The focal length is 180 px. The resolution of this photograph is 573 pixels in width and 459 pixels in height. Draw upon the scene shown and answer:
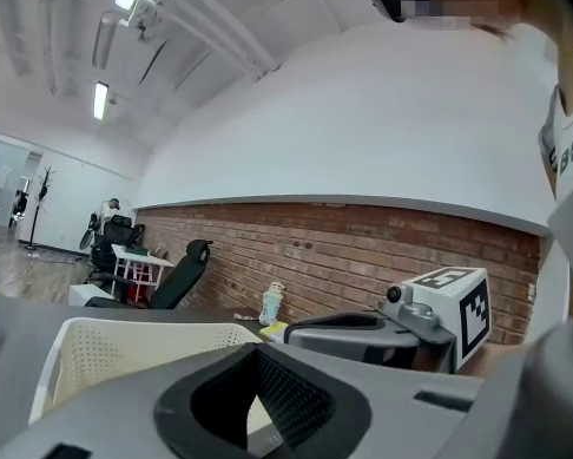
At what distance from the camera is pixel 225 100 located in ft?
6.080

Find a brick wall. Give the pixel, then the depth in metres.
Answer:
(346, 256), 0.837 metres

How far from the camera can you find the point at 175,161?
7.287ft

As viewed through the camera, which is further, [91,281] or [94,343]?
[91,281]

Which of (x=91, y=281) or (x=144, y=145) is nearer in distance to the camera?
(x=91, y=281)

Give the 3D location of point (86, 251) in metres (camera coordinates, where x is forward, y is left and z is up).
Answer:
(2.433, 4.333, -0.328)

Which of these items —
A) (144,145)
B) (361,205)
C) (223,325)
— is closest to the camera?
(223,325)

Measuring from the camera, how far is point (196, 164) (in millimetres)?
1720

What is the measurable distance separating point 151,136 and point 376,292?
495.2 centimetres

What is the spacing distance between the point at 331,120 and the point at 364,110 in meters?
0.184

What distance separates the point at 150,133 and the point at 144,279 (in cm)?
343.5

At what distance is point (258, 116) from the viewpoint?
4.395 ft

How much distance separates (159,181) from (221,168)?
5.977 ft

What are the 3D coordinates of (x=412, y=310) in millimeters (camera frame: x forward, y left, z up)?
(145, -121, -71)

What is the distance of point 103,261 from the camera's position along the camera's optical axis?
1688 mm

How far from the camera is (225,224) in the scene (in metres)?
1.364

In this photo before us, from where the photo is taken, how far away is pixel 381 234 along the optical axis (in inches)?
30.96

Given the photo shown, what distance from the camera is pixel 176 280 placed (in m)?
1.047
